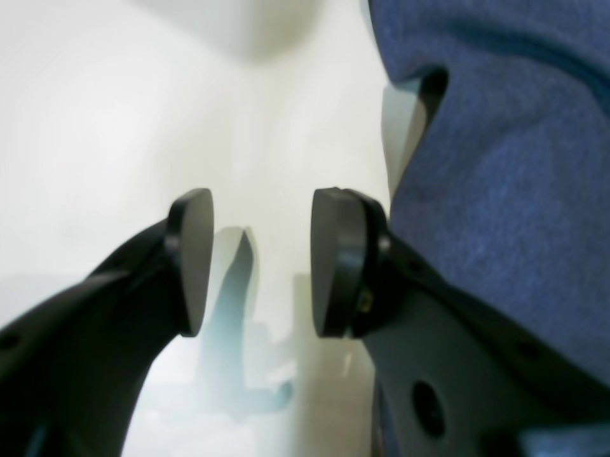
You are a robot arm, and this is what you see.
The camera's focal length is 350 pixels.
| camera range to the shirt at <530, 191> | 194 mm |
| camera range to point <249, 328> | 181 mm |
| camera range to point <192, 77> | 177 mm |
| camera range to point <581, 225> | 207 mm |
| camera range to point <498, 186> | 191 mm |
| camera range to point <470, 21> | 196 mm |
